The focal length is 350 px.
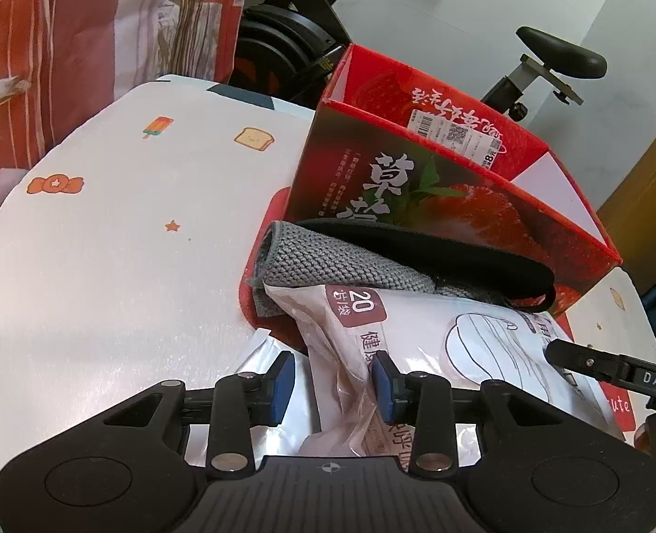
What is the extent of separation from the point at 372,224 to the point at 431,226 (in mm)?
60

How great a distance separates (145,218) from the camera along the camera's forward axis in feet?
0.83

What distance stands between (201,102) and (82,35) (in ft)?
0.63

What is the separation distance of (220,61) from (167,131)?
357mm

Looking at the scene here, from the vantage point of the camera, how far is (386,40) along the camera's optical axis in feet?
2.93

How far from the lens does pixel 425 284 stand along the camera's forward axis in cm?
24.5

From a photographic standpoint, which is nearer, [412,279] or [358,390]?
[358,390]

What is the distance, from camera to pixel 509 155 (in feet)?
1.34

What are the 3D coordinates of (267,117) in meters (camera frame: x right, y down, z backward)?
(-0.079, -0.194, -0.417)

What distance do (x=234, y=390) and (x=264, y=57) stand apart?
845 mm

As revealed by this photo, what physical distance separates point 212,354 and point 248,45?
784 millimetres

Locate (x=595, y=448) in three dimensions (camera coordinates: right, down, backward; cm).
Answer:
(5.6, 3.8, -4.9)

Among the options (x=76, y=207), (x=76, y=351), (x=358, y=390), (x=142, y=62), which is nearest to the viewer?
(x=358, y=390)

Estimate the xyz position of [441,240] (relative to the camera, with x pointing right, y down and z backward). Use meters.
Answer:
(0.075, -0.018, -0.222)

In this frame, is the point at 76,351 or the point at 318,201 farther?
the point at 318,201

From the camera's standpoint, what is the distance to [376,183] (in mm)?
235

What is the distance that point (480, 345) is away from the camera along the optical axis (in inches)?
6.67

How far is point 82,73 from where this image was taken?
260mm

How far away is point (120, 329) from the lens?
0.632 ft

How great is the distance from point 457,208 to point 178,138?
290mm

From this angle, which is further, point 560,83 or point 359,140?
point 560,83

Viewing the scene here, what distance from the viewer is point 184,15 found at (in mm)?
387

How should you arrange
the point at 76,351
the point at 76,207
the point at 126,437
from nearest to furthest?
1. the point at 126,437
2. the point at 76,351
3. the point at 76,207
